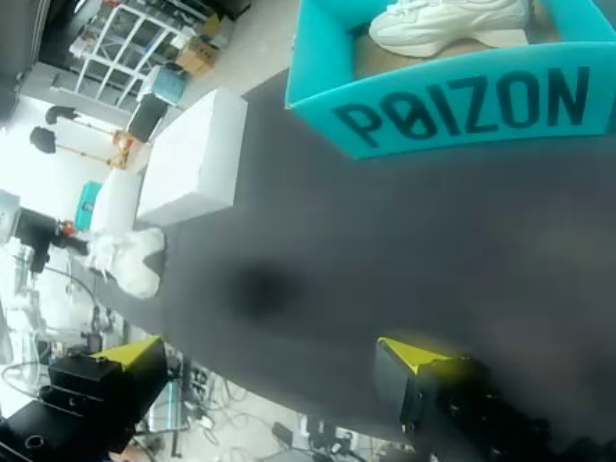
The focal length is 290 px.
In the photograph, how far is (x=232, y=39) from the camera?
2.741 metres

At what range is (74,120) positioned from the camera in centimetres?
324.0

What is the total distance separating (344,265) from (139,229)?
3.105ft

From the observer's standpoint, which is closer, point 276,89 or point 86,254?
point 86,254

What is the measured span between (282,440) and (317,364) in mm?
1207

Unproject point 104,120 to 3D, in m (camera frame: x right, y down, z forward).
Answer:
(-3.200, -1.824, 3.625)

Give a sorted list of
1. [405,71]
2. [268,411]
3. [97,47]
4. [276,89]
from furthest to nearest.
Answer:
[97,47] > [268,411] > [276,89] > [405,71]

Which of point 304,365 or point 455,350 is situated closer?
point 455,350

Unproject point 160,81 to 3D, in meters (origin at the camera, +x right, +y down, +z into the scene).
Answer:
(-1.832, -1.943, 3.045)

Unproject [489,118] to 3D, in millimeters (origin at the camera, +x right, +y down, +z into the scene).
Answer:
(213, -128, 275)

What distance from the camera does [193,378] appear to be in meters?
1.763

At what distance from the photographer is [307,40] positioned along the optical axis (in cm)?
38.9

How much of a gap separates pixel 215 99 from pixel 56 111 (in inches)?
181.24

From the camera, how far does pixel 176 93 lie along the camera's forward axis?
3.203m

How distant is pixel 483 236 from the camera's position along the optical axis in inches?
12.16

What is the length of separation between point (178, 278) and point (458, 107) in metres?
0.740

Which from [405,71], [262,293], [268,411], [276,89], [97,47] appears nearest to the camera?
[405,71]

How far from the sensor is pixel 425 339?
12.81 inches

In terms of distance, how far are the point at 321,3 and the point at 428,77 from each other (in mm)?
327

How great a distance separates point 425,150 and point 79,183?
183.13 inches

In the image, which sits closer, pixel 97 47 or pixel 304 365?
pixel 304 365

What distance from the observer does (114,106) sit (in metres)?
3.696

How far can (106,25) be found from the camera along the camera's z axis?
86.07 inches
